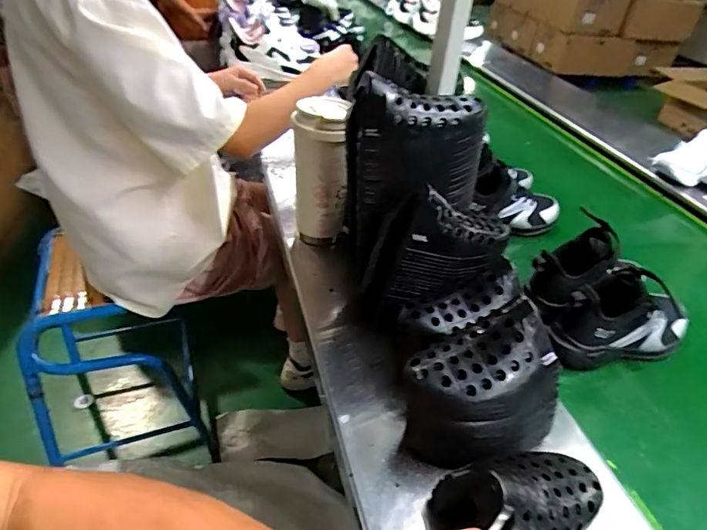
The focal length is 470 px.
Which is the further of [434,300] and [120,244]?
[120,244]

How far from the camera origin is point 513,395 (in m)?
0.384

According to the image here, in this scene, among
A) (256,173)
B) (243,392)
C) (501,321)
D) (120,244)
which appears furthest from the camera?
(256,173)

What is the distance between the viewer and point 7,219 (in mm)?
1556

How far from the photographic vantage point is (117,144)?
0.731m

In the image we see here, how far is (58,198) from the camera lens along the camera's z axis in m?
0.783

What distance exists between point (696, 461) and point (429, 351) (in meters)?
0.322

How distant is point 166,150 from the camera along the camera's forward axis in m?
0.710

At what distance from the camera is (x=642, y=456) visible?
1.519ft

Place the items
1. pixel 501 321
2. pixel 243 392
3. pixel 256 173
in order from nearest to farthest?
pixel 501 321, pixel 243 392, pixel 256 173

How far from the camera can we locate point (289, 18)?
5.891ft

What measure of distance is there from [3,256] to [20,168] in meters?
0.290

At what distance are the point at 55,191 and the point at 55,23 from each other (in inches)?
10.70

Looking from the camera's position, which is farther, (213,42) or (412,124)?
(213,42)

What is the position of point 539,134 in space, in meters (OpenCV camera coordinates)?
(0.457, -0.318, 1.121)

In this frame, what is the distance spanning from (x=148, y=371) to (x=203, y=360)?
144 mm

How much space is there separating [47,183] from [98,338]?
25.70 inches

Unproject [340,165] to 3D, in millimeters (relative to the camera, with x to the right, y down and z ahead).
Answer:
(-15, -122, 580)

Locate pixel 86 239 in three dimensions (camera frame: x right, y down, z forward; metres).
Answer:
(-0.442, -0.043, 0.815)

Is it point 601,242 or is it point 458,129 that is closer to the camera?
point 458,129

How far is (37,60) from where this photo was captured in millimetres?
668

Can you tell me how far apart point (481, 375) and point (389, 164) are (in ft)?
0.763

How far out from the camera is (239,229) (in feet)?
3.217
